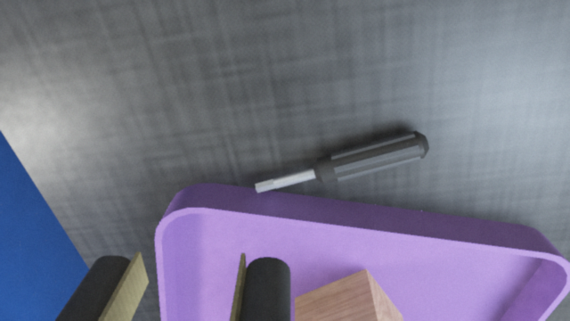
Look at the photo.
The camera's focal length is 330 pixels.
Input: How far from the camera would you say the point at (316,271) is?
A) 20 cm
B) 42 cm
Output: A
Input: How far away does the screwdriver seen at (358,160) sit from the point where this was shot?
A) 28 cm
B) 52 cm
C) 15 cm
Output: C
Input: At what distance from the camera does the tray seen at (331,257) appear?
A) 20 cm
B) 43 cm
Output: A
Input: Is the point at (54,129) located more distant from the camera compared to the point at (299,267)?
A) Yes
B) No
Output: B
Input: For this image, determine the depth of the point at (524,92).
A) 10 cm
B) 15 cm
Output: B
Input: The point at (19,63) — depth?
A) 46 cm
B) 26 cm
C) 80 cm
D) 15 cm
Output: D
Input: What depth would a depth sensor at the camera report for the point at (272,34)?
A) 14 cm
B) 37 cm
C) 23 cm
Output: A
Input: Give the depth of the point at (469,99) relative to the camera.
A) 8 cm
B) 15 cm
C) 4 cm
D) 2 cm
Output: B
